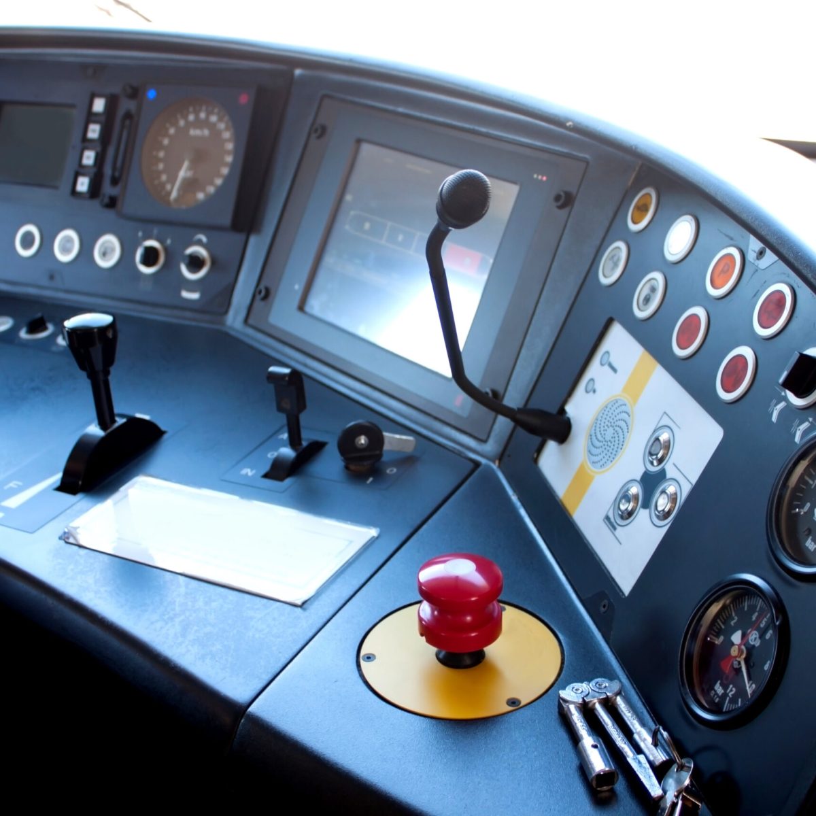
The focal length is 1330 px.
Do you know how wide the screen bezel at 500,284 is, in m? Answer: 0.284 meters
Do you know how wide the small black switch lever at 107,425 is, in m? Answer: 0.058 meters
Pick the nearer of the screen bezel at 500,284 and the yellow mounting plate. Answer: the yellow mounting plate
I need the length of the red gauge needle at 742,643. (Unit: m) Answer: 0.048 meters
